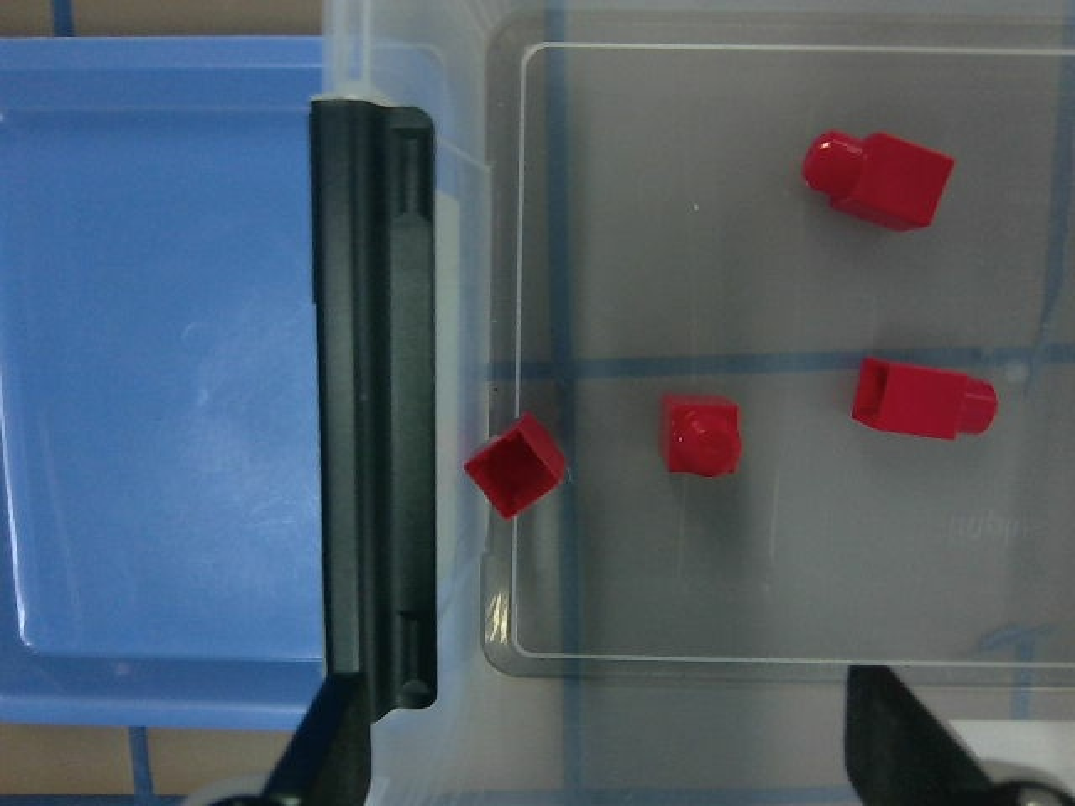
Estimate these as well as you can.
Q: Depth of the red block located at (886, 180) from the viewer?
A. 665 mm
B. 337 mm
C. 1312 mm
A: B
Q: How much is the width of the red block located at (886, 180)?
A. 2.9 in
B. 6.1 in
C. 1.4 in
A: C
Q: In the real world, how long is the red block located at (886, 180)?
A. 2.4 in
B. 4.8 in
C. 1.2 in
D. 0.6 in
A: A
